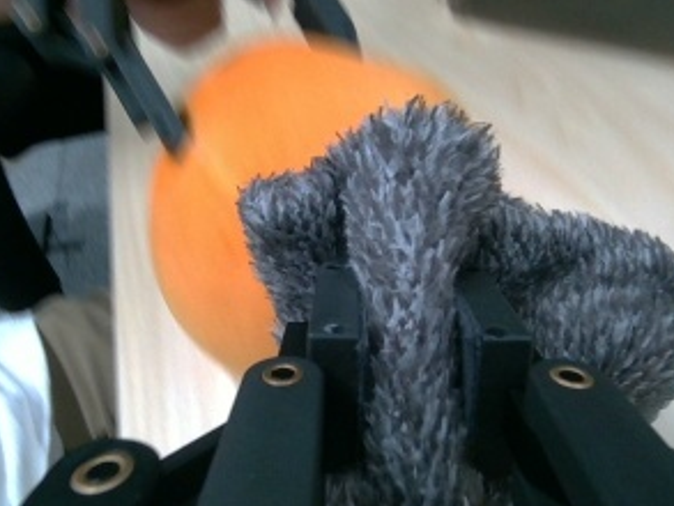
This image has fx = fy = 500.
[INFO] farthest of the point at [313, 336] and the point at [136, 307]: point at [136, 307]
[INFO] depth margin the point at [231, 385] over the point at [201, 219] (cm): 6
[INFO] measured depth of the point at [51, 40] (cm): 17
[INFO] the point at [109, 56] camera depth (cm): 17
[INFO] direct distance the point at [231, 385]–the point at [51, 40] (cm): 14
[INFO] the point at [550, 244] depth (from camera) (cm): 9
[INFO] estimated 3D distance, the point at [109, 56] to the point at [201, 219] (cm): 7
